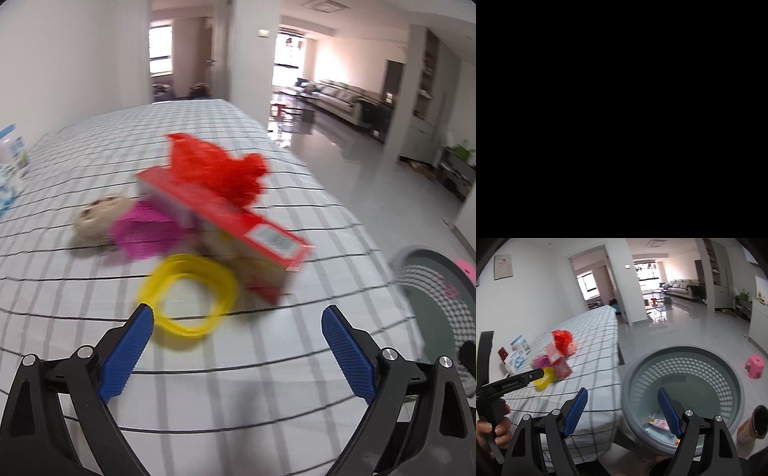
how far away is the round grey basket seen at [712, 366] from the camera in this shot
Give it in cm. -> 22.1 cm
how far away is the pink wrapper seen at [658, 422] from the camera in this shot
Give it in cm. -> 31.0 cm
how far away is pixel [603, 430] from the camera in this shot
Give it in cm. -> 16.1 cm
how far away is pixel [572, 415] from the camera in this shot
Give it in cm. -> 7.5 cm
how far away is pixel [666, 444] from the camera in this shot
Give it in cm. -> 11.2 cm
how far away is pixel [540, 386] from the camera in this shot
Give it in cm. -> 23.2 cm
Could you figure out which of pixel [706, 300] and pixel [537, 419] is farther away? -> pixel [706, 300]
